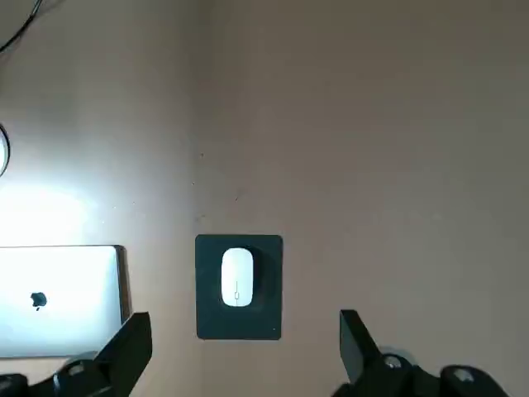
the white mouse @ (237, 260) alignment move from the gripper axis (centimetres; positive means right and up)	[-4.3, -10.1]
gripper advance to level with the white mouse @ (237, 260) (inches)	16.0
